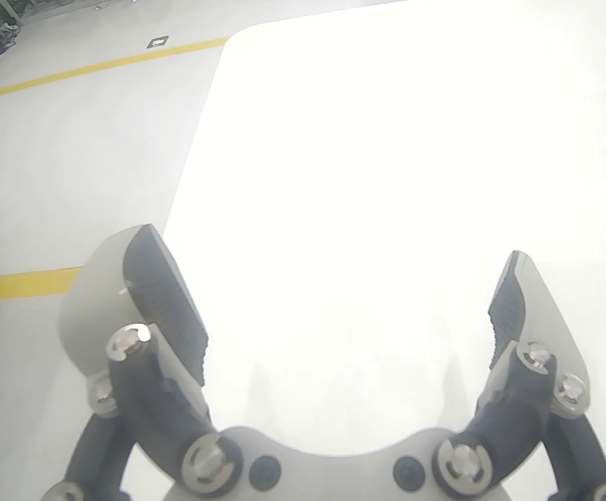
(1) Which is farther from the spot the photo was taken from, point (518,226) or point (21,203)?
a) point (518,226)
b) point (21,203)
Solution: b
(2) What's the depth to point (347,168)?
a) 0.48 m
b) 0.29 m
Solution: b
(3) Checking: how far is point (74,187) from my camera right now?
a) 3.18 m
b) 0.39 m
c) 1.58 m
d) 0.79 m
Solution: c
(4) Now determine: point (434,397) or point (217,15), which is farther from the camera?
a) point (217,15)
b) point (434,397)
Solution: a
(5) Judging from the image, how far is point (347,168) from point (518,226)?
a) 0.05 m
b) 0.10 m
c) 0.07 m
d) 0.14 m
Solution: d
